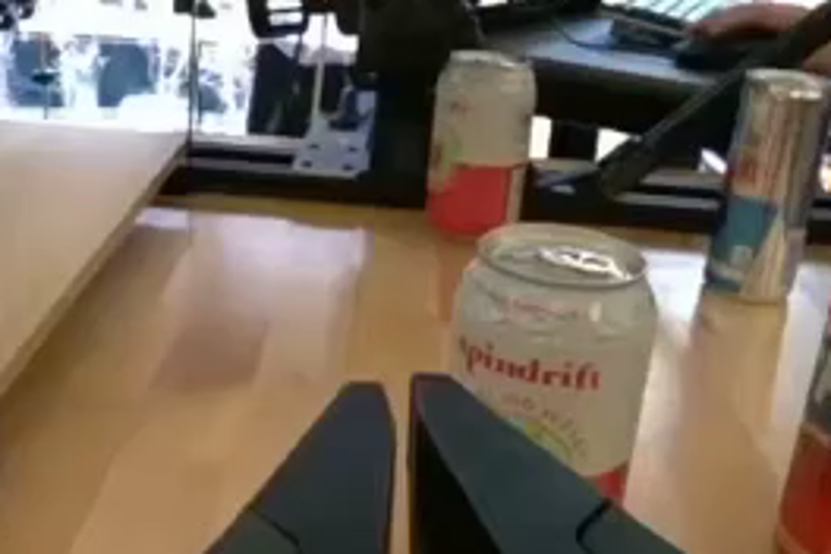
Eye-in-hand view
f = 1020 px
Operator: Which way must the camera pan, right or left, for the silver-topped can near (788,96) to arrive at the middle of the frame?
Robot: right
Operator: If the robot collected items in top-down order as shown in the photo, which of the pink-and-white can near (558,313) or the silver-topped can near (788,96) would be collected later?
Robot: the pink-and-white can
Operator: When the silver-topped can near (788,96) is pulled away from the pink-and-white can near (558,313), which side of the silver-topped can near (788,96) goes first, right or left?
Robot: right
